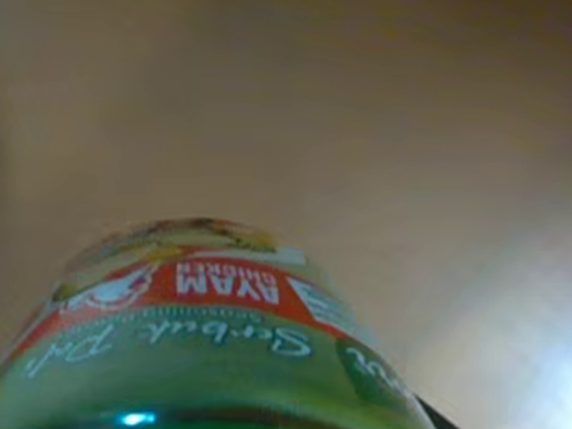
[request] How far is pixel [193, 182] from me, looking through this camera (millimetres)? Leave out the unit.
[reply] 345
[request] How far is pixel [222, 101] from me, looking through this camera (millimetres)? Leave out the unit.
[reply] 348
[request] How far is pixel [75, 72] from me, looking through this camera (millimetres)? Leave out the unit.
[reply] 351
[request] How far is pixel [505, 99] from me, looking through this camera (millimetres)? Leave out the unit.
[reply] 344
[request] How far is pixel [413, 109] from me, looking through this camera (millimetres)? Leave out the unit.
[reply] 345
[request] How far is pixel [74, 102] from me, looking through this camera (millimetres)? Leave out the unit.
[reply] 350
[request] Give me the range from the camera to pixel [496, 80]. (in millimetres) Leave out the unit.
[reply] 345
